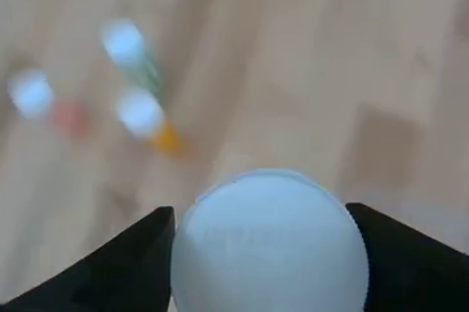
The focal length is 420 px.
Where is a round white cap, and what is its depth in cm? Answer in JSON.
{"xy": [269, 263], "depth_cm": 9.0}
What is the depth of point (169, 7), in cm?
35.3
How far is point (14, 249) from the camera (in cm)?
32.1
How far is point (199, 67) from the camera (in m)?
0.337
